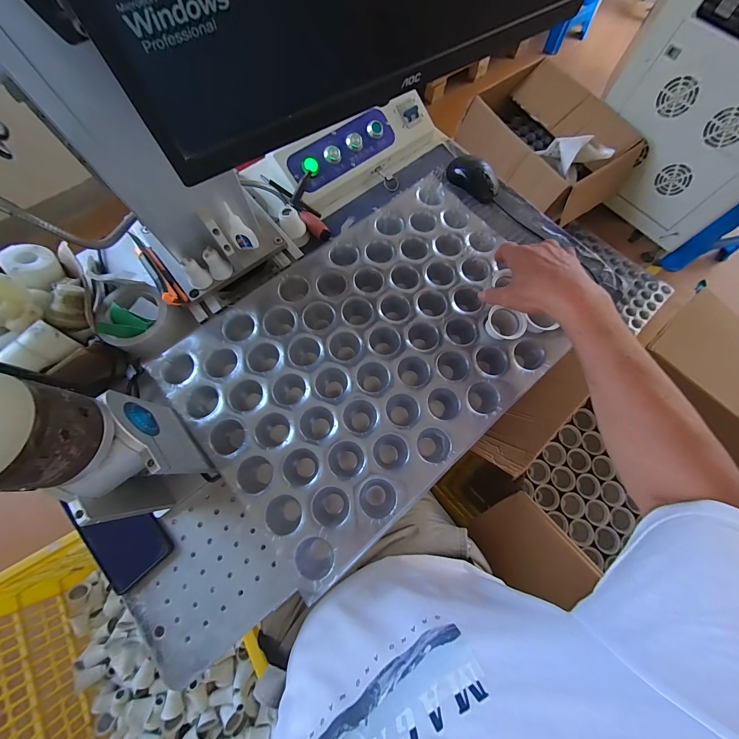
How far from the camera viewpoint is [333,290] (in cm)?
50.6

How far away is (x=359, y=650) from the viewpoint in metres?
0.29

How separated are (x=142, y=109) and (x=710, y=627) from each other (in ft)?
1.67

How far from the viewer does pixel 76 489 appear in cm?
28.4

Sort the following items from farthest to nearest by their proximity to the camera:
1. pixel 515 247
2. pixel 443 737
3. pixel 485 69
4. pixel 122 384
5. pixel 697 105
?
pixel 485 69
pixel 697 105
pixel 122 384
pixel 515 247
pixel 443 737

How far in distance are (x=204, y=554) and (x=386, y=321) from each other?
396 millimetres

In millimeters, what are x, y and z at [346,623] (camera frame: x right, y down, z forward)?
(-25, 276, 337)

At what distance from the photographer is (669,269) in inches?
58.57

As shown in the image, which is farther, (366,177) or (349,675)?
(366,177)

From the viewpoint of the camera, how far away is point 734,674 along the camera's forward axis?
167mm

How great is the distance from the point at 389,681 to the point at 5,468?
0.32 meters

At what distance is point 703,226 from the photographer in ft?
4.28

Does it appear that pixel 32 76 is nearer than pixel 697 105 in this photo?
Yes

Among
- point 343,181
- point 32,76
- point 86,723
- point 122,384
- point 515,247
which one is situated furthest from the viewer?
point 86,723

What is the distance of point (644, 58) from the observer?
117.7cm

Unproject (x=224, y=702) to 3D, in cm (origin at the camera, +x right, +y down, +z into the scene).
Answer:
(-43.0, 98.8, 92.0)

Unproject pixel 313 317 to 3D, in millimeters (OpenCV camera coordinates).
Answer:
(-84, -78, 466)

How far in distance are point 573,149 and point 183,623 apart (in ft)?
5.79

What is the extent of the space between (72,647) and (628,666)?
4.802 ft

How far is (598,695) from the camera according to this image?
0.591 ft

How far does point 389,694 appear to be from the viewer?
0.24 metres

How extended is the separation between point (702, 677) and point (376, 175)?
720 mm
